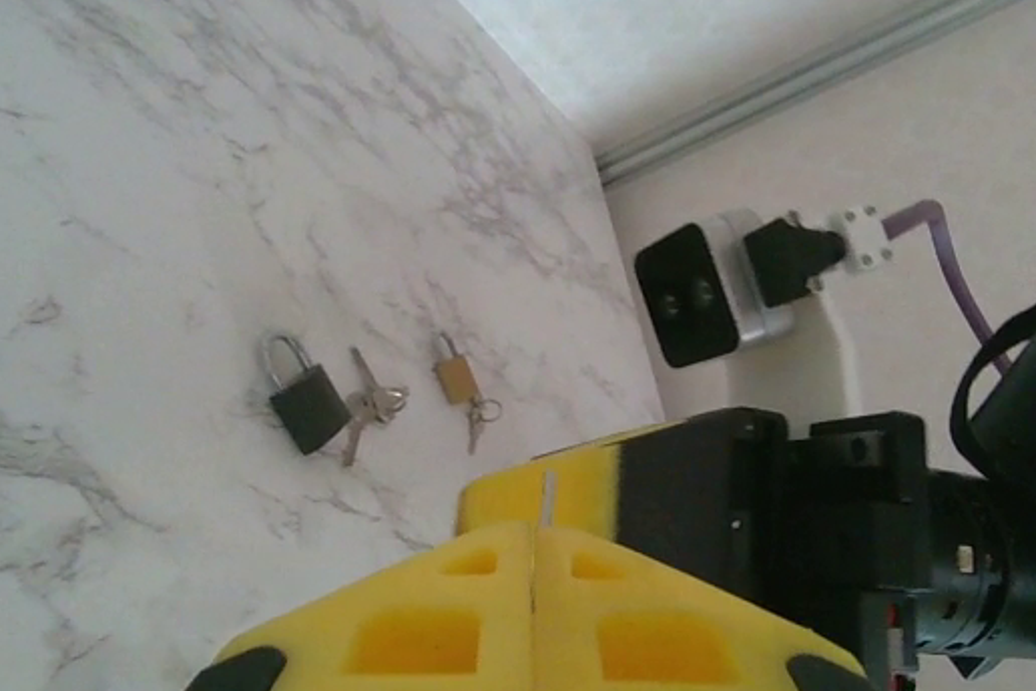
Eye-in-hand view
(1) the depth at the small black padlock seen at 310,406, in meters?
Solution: 0.319
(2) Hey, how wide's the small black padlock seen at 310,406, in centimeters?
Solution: 2.7
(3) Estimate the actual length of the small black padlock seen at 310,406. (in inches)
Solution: 2.0
